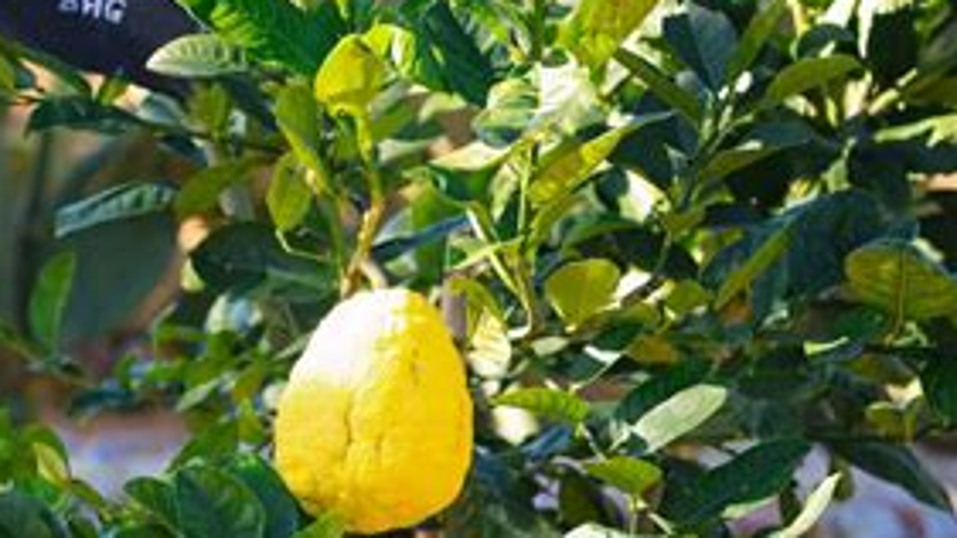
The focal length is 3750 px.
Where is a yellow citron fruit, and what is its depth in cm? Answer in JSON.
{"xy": [376, 413], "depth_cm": 193.8}
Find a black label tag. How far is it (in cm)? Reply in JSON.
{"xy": [83, 1], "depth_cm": 215.1}
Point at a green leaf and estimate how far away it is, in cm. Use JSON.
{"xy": [257, 22], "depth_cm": 196.1}
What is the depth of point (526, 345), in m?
2.14
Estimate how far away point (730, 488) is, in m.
2.03
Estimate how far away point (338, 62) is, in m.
1.92
